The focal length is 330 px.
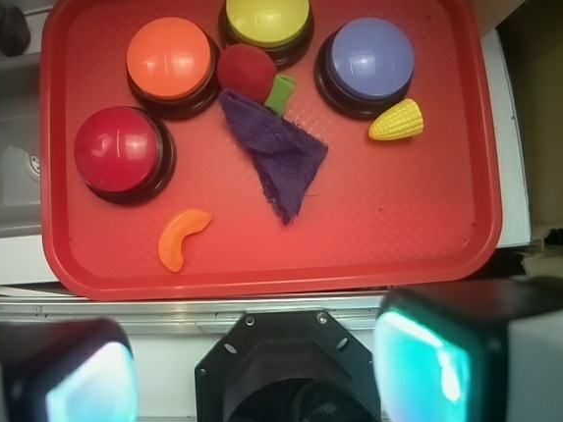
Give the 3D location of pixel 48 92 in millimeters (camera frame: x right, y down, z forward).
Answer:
(-207, -107, 268)

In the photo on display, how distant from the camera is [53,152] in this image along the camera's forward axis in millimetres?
267

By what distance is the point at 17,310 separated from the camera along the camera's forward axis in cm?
26.1

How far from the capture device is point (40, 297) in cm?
26.4

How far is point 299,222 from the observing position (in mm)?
291

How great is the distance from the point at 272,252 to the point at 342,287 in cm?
6.7

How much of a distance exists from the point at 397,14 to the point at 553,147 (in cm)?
20.3

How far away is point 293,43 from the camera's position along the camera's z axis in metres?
0.278

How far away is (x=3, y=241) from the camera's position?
26.6 centimetres

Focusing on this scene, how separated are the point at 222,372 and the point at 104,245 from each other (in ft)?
0.490

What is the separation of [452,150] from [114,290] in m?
0.331

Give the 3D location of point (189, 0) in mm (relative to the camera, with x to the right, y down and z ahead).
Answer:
(-86, -200, 298)

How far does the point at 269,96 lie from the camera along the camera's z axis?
26.0 cm

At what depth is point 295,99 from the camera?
29.9cm

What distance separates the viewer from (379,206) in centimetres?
30.0

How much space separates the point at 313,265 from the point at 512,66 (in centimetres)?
30.7

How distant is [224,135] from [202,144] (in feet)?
0.069

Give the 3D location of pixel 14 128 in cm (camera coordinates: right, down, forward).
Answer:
(-25.1, -8.0, 27.6)
